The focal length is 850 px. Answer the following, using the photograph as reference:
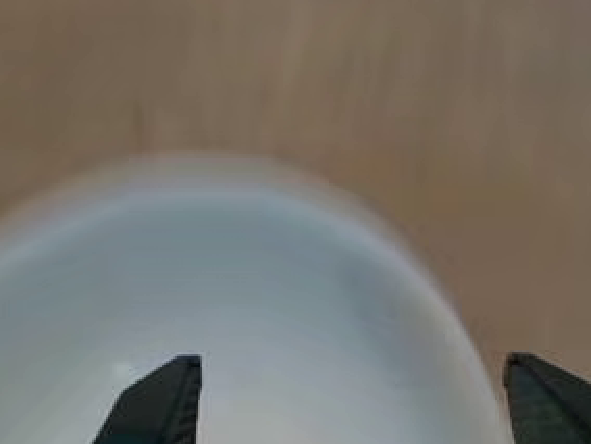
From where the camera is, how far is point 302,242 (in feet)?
0.501

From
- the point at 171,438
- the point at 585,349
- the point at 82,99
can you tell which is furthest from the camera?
the point at 82,99

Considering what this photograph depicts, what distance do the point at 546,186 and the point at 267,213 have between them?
0.211 ft

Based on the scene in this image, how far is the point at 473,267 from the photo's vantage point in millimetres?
176

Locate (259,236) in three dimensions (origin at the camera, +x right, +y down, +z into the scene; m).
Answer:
(-0.007, 0.003, 0.155)

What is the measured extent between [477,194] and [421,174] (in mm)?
15

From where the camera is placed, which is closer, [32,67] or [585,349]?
[585,349]

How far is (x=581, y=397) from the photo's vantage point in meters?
0.091

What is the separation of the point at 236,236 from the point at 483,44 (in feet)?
0.298

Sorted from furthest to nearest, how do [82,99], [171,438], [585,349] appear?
[82,99] → [585,349] → [171,438]

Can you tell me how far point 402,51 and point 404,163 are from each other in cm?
3.7

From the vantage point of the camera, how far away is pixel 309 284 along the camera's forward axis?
0.510 feet

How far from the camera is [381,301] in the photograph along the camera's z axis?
0.490 feet

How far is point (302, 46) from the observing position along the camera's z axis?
0.234 metres

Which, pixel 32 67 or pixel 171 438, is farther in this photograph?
pixel 32 67

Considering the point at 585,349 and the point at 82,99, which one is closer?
the point at 585,349

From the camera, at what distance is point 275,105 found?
0.735 ft

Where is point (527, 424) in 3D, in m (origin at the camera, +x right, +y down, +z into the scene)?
(0.028, 0.024, 0.100)

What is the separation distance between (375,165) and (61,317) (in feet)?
0.266

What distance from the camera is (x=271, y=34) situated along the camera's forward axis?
241mm

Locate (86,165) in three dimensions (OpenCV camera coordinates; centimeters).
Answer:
(-5.9, -1.6, 23.9)

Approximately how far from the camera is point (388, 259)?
14.8cm
